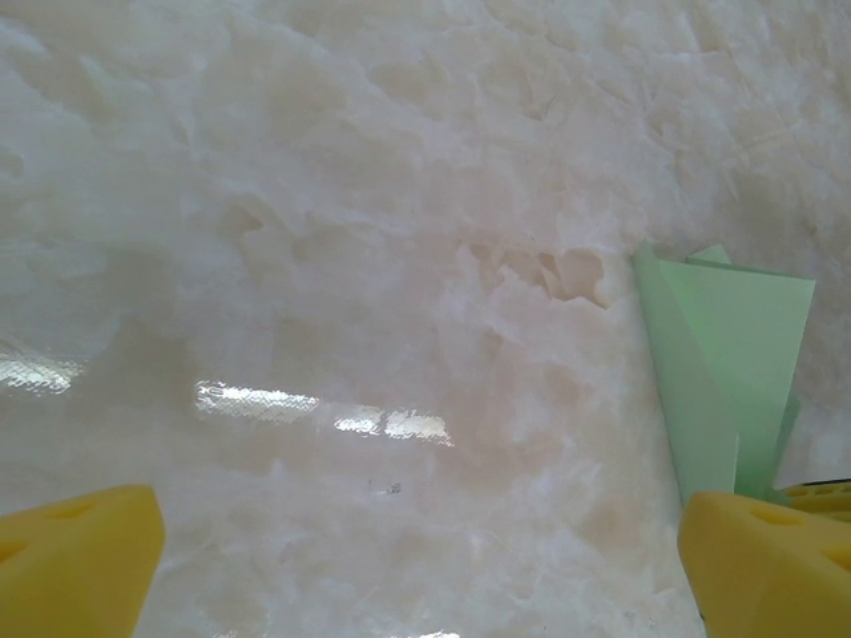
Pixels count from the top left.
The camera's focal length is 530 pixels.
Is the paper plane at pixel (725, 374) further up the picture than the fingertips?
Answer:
Yes.
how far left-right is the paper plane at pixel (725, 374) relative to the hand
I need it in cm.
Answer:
Right 14.2 centimeters.
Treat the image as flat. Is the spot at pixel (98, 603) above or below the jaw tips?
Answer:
Below.
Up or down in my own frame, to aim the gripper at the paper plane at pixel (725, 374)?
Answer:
Down.
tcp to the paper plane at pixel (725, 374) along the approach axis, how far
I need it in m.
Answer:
About 0.140 meters.
